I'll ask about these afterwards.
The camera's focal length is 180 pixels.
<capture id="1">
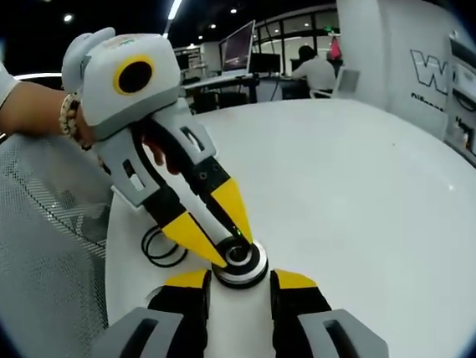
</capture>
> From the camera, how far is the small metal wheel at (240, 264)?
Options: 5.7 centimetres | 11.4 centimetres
11.4 centimetres
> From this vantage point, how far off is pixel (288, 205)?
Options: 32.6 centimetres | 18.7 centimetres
18.7 centimetres
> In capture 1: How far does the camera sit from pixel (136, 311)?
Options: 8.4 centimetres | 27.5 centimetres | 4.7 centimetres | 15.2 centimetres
4.7 centimetres
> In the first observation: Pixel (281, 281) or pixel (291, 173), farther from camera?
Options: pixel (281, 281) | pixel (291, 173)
pixel (291, 173)
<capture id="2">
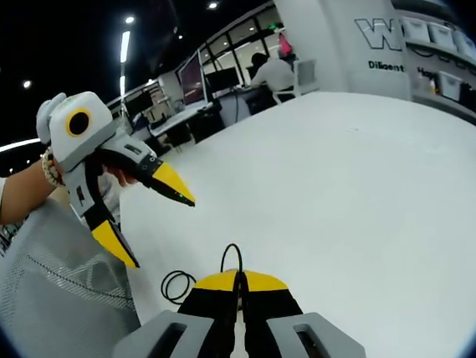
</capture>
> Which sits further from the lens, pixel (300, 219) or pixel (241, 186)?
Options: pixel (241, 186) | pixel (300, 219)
pixel (241, 186)
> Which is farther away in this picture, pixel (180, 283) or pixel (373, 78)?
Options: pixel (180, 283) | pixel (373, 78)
pixel (373, 78)
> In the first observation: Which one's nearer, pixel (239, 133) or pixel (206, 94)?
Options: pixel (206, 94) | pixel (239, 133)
pixel (239, 133)
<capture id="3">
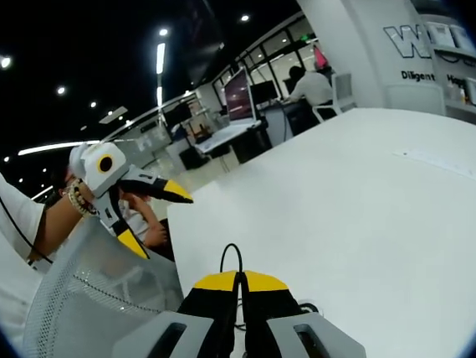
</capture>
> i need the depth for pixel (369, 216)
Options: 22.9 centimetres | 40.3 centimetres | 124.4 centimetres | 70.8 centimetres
22.9 centimetres
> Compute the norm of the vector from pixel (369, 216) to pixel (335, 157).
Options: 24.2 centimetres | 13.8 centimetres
24.2 centimetres
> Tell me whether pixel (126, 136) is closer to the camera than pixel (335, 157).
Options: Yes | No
No
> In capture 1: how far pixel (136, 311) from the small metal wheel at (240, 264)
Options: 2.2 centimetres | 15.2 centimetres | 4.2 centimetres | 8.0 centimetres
8.0 centimetres
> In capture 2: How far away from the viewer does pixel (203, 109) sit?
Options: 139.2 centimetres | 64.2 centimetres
64.2 centimetres
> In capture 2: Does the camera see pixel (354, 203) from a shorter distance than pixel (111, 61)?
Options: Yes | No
Yes
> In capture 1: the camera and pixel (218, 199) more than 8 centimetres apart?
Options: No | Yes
Yes
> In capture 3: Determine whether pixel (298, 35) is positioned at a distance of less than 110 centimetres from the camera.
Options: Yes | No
No
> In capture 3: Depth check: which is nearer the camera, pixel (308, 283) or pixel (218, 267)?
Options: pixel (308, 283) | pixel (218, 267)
pixel (308, 283)
